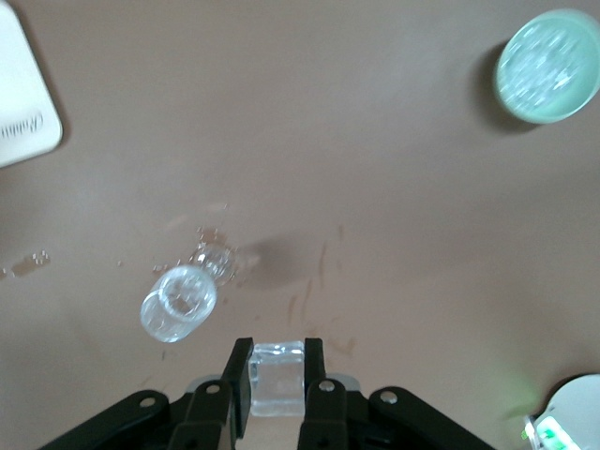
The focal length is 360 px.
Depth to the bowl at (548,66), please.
19.6 inches

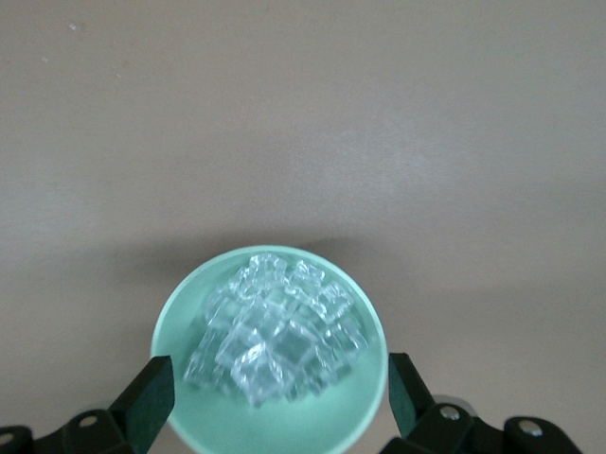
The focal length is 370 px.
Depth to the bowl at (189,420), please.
8.5 inches

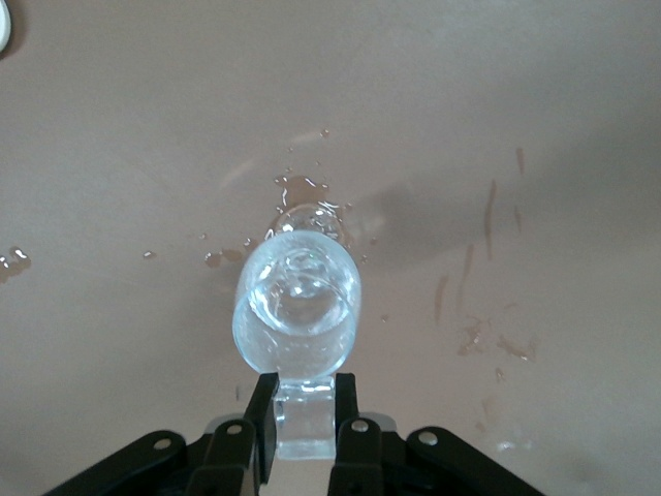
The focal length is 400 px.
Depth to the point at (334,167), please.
14.8 inches

